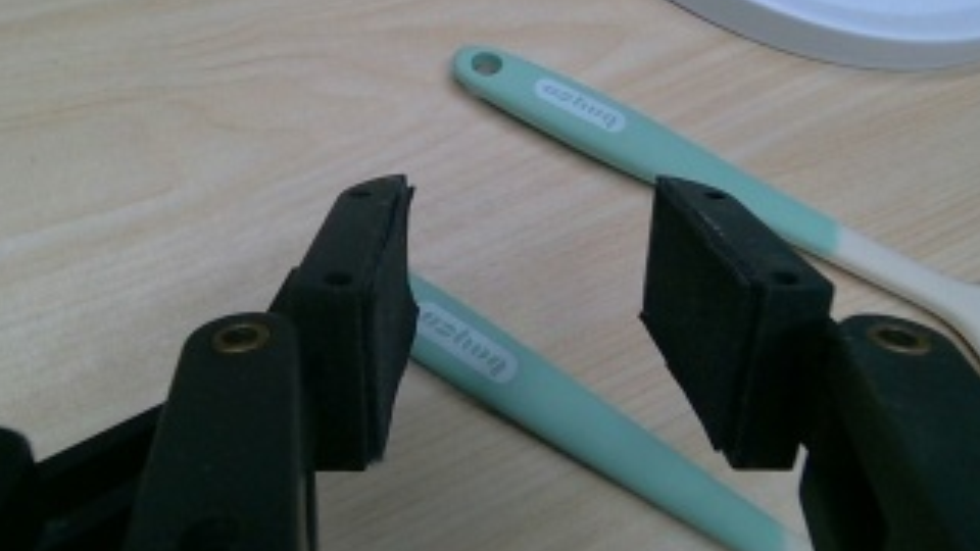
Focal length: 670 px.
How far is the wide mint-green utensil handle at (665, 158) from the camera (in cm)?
16.8
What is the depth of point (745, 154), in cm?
17.9
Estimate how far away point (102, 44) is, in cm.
16.3
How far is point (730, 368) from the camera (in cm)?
8.3
